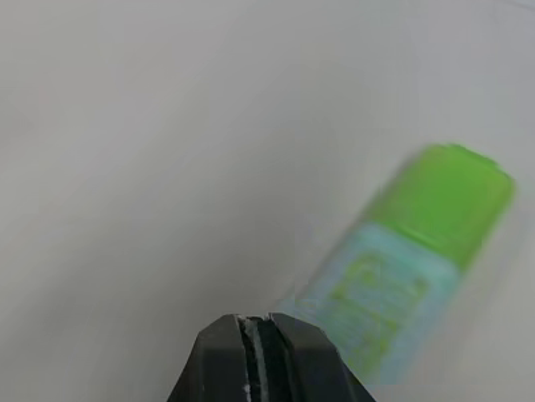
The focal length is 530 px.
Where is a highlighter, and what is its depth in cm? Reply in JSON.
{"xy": [403, 258], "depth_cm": 12.3}
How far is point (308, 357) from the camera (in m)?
0.072
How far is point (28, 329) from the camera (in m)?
0.113
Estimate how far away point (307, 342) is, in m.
0.075
